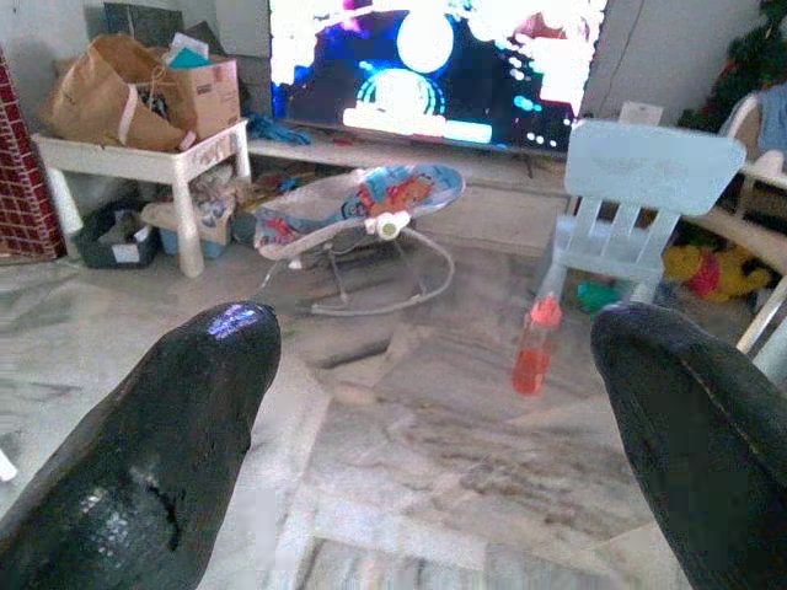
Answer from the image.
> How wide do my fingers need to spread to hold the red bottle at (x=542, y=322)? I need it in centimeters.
8.1 cm
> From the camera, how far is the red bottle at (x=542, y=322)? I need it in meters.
1.135 m
